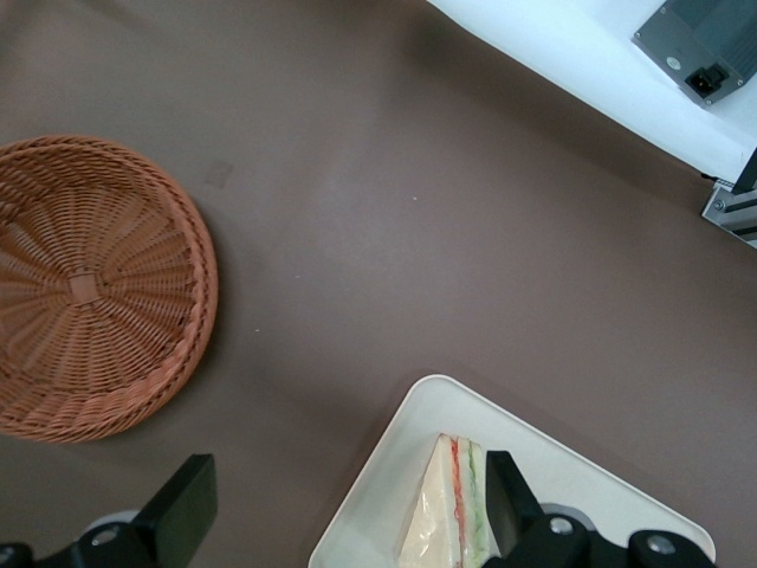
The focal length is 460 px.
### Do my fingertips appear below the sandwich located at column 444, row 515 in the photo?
no

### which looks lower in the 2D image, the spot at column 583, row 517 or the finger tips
the spot at column 583, row 517

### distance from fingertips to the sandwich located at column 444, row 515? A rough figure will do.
33 centimeters

